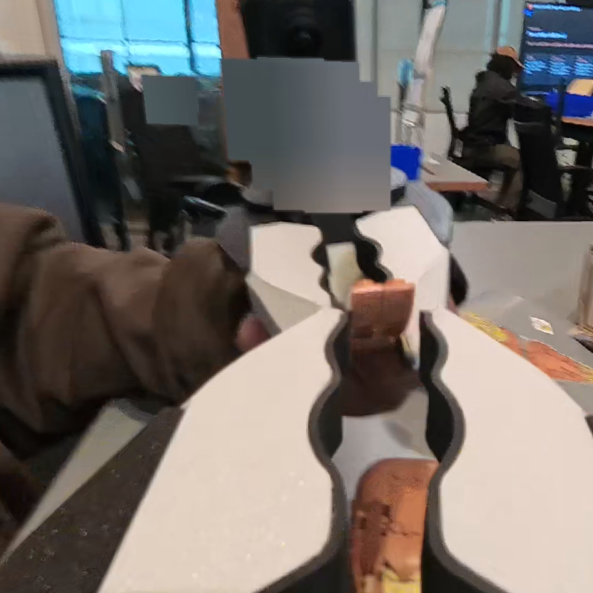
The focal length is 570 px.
The depth of the point at column 16, row 557 is 7.4 cm.
The point at column 235, row 469 lies at a distance from the point at column 451, row 199 of about 220.9 cm.
Measured point to point, the point at column 77, row 438 and the point at column 544, row 257 are 57.8 cm apart.
The point at column 544, row 257 appears at a camera distance of 71.2 cm.
When the point at column 235, row 469 and the point at column 451, row 199 are compared by distance to the camera, the closer is the point at column 235, row 469.
